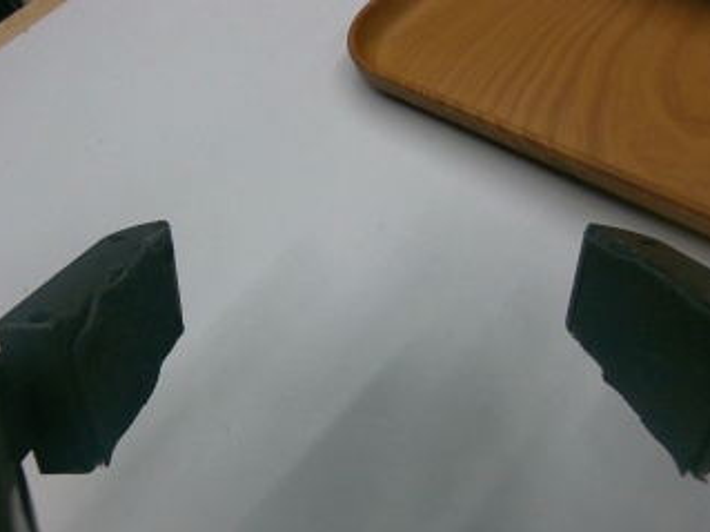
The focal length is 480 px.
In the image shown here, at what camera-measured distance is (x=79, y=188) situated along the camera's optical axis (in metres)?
0.204

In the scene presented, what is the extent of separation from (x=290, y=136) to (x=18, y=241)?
0.120 metres

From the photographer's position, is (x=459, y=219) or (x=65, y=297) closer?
(x=65, y=297)

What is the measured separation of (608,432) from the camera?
0.357 feet

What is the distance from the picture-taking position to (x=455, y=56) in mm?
184

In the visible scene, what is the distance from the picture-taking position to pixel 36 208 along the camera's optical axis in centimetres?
20.3

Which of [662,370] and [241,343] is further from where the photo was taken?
[241,343]

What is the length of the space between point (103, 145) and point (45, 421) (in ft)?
0.604

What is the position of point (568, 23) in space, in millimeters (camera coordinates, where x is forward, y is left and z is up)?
(180, -79, 90)

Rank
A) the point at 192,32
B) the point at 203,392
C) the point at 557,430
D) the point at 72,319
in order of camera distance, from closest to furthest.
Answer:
the point at 72,319 → the point at 557,430 → the point at 203,392 → the point at 192,32

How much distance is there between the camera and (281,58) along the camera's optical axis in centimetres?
22.1

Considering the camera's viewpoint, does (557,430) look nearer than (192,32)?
Yes

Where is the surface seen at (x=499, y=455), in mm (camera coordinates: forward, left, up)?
(111, -33, -43)

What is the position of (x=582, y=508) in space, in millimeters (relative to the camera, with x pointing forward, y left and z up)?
(102, -48, -51)

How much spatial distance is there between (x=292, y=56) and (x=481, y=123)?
107mm

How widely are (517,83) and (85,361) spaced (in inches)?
6.23

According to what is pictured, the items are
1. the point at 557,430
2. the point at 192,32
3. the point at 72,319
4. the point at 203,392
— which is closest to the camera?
the point at 72,319

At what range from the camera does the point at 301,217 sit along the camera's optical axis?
0.165 m

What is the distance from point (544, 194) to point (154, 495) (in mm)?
138

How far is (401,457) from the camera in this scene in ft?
0.380

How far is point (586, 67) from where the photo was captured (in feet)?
0.541

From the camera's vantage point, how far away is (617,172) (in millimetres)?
130
